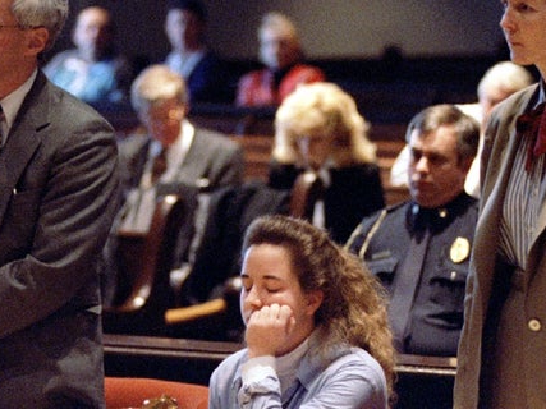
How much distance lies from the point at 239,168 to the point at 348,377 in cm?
677

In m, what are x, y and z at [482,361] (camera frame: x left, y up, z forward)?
(-0.38, -0.28, 4.93)

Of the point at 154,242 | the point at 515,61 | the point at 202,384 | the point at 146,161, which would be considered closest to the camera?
the point at 515,61

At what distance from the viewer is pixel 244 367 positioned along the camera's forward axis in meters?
4.96

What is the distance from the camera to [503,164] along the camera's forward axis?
4935 mm

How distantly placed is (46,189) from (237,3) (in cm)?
1417

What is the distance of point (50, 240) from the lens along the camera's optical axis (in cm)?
507

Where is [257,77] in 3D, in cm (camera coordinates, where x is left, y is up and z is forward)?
(9, 72, 1557)

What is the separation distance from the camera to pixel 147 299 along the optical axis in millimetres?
9651

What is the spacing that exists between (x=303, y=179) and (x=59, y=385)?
4.68 meters

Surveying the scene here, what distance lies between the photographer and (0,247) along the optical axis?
5.11 meters

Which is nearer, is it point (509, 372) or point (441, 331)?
point (509, 372)

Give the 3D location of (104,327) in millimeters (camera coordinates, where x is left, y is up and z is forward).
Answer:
(600, -439, 9793)

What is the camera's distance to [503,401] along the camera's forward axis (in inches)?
191

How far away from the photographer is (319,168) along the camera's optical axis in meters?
10.8

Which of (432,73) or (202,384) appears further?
(432,73)

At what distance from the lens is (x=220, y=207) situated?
34.6ft

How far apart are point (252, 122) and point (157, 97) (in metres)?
2.70

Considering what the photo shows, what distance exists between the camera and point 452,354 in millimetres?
7419

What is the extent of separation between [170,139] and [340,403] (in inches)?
280

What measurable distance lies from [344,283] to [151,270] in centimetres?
450

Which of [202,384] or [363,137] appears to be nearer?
[202,384]

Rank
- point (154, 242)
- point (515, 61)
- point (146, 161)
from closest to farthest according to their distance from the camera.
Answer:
point (515, 61)
point (154, 242)
point (146, 161)
